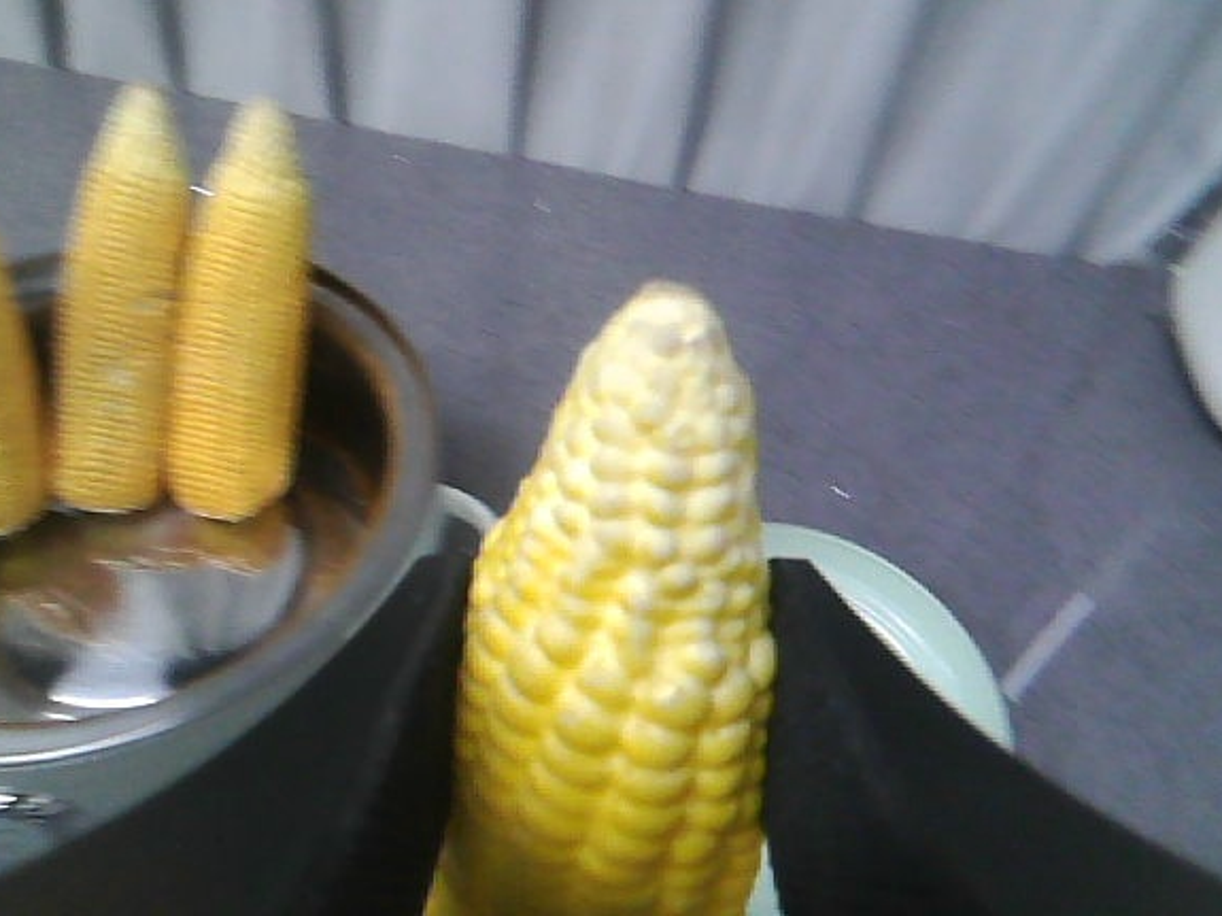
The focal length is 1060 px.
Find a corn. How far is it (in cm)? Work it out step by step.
Pixel: (243, 290)
Edges: (225, 519), (262, 102)
Apparent size = sqrt((262 - 225)^2 + (519 - 102)^2) = 419 px
True size: about 17.4 cm
Distance = focal length * true size / apparent size = 1060 * 17.4 / 419 = 44.0 cm
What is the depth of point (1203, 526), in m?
0.61
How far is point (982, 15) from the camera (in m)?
0.66
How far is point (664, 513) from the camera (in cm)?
11.1
